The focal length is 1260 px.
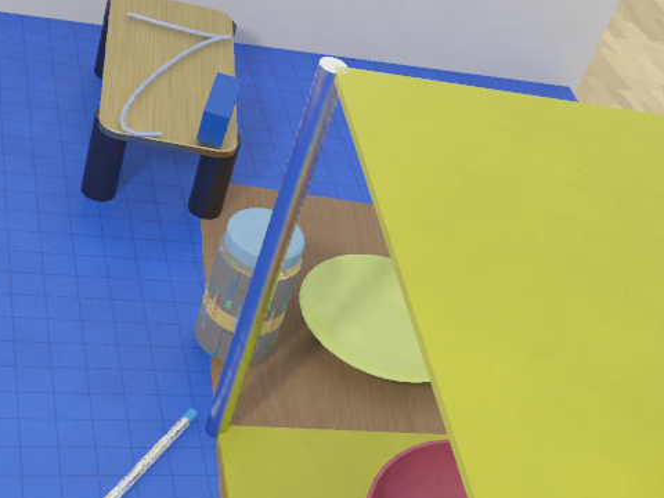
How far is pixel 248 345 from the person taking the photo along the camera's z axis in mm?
850

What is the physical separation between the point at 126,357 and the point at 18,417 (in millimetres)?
100

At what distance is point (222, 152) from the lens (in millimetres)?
1043

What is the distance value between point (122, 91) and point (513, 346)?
0.581 metres

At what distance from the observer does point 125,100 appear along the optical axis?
1.058m

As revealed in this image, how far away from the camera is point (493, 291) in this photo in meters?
0.603

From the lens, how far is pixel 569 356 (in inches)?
22.89

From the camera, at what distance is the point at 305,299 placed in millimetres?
1015

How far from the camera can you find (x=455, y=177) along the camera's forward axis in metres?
0.670

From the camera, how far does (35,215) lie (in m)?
1.040

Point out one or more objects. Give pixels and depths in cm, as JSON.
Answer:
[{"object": "pencil", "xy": [147, 461], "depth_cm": 86.5}, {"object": "block", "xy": [219, 109], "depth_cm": 103.2}, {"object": "plate", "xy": [363, 316], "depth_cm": 104.8}]

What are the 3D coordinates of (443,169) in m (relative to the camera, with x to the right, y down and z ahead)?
(0.059, -0.042, 0.673)

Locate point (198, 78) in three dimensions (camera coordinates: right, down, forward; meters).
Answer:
(-0.116, -0.149, 1.115)
